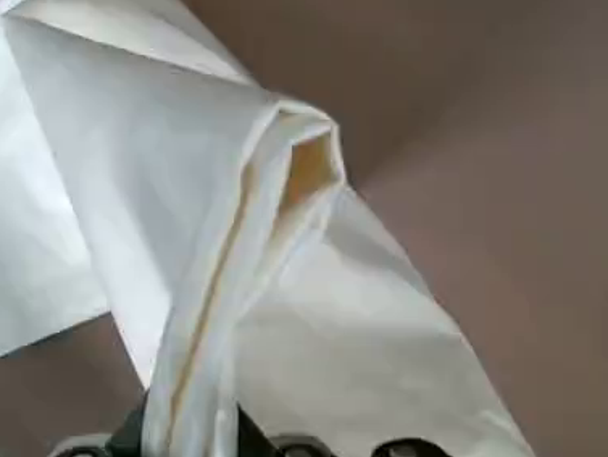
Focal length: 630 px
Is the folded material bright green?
No, it's white or off-white.

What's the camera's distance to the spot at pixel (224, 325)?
12.1cm

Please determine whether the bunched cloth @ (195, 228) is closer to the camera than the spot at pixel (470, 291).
Yes

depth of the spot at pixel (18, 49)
26.8cm

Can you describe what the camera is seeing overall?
A pale, folded sheet of material that looks like fabric is gathered up in the middle of the view, with layered folds running down to the bottom edge. Yellowish tones show inside the folds. Behind it is a plain brown surface, and some dark parts, likely the gripper, show along the bottom.

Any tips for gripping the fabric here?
Pinch gently, don't yank.

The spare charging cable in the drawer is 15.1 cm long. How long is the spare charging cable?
The spare charging cable is 15.1 cm long.

